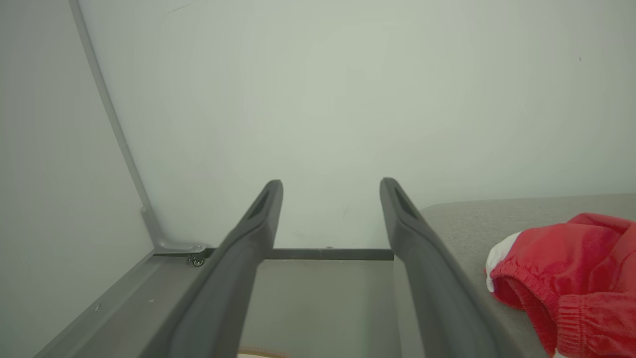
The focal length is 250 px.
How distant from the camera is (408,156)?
2.321 feet

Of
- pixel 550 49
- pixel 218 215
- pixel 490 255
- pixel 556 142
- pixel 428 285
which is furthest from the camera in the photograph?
pixel 218 215

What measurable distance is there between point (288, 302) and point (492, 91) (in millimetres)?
811

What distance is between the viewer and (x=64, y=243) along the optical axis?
662 mm

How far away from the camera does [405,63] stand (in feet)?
2.020

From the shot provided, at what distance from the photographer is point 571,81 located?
0.557m

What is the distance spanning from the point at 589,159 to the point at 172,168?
1.268m

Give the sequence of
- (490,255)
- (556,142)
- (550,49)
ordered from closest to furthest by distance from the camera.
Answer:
(490,255) < (550,49) < (556,142)

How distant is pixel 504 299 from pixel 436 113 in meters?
0.509

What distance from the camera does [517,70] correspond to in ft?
1.878

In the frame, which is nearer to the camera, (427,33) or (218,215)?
(427,33)

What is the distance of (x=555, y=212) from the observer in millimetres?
397

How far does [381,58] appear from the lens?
0.621m

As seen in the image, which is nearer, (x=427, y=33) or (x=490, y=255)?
(x=490, y=255)

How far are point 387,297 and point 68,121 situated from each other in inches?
42.35

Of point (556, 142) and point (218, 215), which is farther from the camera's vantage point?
point (218, 215)

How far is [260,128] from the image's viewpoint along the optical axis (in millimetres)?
760

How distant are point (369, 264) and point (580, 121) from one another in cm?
70.2

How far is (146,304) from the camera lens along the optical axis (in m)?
0.808

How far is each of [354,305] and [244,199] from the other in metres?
0.496

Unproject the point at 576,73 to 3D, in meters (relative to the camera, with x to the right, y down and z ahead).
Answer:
(0.617, -0.248, 0.548)

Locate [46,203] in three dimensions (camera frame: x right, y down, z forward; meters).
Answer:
(-0.721, 0.066, 0.629)

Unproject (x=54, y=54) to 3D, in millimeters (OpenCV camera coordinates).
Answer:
(-749, -356, 665)
